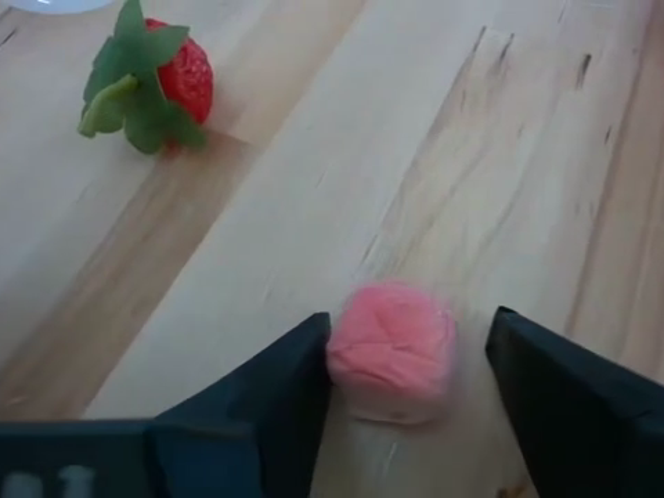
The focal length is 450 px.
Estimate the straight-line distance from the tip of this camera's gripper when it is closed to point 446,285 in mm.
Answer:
16

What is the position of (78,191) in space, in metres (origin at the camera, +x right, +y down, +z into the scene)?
(-0.077, -0.018, 0.143)

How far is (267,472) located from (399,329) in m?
0.039

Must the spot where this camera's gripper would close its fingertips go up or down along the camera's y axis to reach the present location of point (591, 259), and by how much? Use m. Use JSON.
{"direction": "up", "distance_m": 0.018}

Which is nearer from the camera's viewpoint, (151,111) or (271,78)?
(151,111)

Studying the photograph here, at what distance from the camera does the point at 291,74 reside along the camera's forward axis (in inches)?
6.06

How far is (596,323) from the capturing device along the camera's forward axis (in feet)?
0.344

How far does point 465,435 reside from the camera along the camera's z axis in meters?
0.098

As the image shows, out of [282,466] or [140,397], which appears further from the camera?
[140,397]

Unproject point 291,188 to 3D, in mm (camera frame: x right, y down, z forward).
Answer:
(-12, -18, 133)

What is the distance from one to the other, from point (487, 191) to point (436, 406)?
0.062 meters

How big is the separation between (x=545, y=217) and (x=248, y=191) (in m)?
0.085

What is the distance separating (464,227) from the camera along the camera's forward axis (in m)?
0.121

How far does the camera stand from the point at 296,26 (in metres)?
0.164

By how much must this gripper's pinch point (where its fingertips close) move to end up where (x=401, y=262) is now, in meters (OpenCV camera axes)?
(0.000, -0.017, 0.011)

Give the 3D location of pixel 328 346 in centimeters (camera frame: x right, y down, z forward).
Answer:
(-0.1, 2.0, 9.3)

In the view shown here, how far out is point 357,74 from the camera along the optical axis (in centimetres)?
15.0

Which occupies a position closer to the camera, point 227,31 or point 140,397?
point 140,397

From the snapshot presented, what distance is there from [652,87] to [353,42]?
99mm

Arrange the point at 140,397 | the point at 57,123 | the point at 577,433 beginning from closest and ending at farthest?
the point at 577,433 < the point at 140,397 < the point at 57,123

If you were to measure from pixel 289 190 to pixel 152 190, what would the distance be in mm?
42

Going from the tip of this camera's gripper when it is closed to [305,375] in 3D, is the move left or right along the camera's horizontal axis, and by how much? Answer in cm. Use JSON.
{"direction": "left", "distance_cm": 2.4}

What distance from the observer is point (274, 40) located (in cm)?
16.2

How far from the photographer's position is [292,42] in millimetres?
161

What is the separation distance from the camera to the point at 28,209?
5.59 inches

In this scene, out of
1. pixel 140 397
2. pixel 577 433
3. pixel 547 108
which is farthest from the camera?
pixel 547 108

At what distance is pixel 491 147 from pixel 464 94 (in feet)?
0.073
